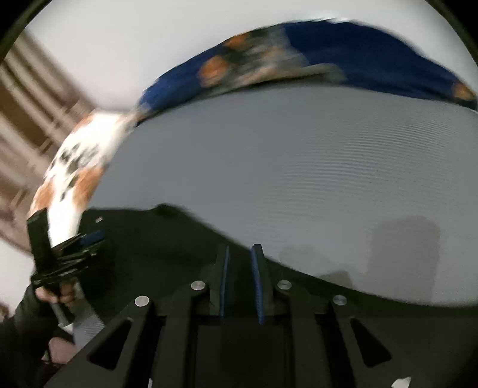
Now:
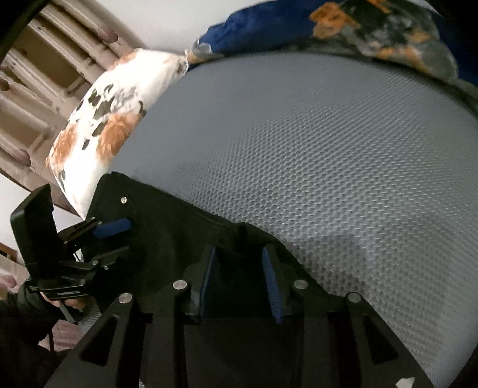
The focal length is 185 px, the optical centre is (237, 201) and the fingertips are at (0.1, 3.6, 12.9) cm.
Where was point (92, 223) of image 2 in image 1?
[79, 236]
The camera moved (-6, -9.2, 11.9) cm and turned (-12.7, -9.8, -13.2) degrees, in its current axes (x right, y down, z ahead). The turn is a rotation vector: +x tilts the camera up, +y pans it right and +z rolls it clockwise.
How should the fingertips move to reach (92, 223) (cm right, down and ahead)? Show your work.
Same point in image 1: (79, 236)
Lens distortion: too large to triangulate
Estimated depth ~ 19.7 cm
Right of the camera ~ -20.3 cm
Down from the camera ~ 3.0 cm
Offset = (right, down, depth) - fingertips = (-20.3, 3.0, 19.7) - (0.1, 3.6, 12.9) = (-20.4, -0.6, 6.8) cm
Between the fingers? no
